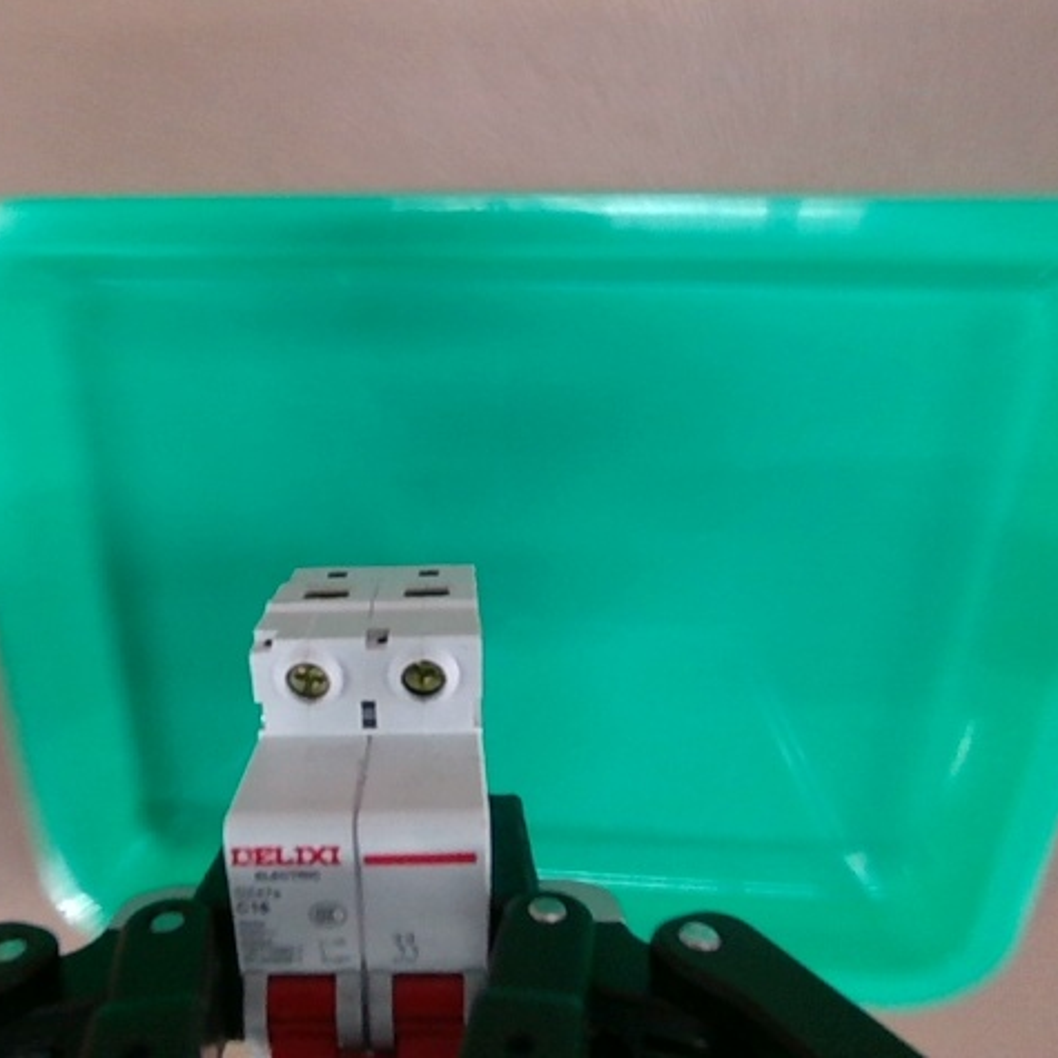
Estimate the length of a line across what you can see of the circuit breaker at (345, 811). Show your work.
Actual span ≈ 3.6 cm
Endpoints: (230, 811), (488, 811)
Apparent span = 488 − 230 = 258 px
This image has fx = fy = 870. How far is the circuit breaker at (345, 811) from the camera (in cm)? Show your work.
Depth = focal length × actual span / apparent span = 870 × 3.6 / 258 = 12.1 cm
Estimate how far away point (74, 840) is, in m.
0.299
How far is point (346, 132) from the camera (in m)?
0.227
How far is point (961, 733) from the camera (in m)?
0.280
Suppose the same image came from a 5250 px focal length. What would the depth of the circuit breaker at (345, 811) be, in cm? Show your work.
Depth = focal length × actual span / apparent span = 5250 × 3.6 / 258 = 73.3 cm
